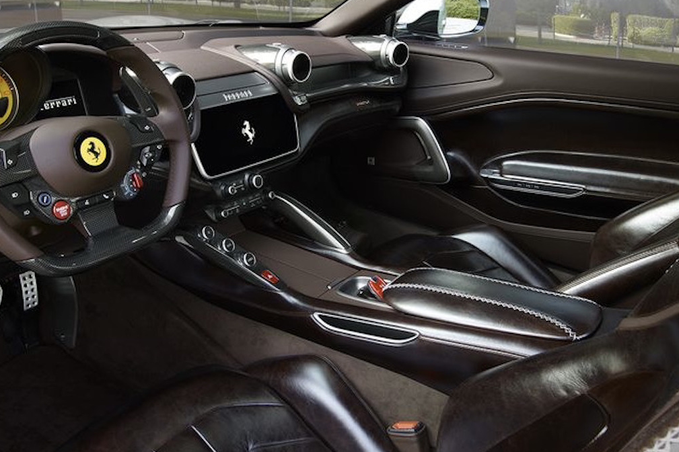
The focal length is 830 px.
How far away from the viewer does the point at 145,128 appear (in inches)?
71.3

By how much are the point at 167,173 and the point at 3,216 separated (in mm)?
496

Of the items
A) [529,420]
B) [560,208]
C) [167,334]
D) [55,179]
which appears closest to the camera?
[529,420]

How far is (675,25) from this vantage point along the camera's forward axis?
2.88 meters

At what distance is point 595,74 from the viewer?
284 cm

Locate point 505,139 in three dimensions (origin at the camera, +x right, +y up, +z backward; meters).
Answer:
(0.60, 0.32, -3.06)

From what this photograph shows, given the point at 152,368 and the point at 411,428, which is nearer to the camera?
the point at 411,428

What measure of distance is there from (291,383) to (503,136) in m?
1.62

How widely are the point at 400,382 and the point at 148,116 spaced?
802 mm

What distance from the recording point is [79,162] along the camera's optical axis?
165 cm

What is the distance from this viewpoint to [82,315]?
2455 mm

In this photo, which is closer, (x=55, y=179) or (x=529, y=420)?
(x=529, y=420)

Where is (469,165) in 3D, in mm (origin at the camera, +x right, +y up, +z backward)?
(486, 228, -3134)

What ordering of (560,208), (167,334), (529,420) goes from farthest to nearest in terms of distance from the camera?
(560,208), (167,334), (529,420)

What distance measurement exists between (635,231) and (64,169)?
1.37 meters

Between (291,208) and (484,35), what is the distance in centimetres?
117

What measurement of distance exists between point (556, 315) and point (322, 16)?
6.35 ft

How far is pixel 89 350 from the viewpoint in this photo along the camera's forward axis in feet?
8.14

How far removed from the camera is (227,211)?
2.39 meters

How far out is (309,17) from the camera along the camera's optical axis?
10.7ft

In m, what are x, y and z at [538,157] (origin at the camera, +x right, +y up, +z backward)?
(0.71, 0.25, -2.99)

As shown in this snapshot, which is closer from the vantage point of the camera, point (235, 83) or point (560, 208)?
point (235, 83)

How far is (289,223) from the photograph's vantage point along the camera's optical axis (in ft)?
8.74
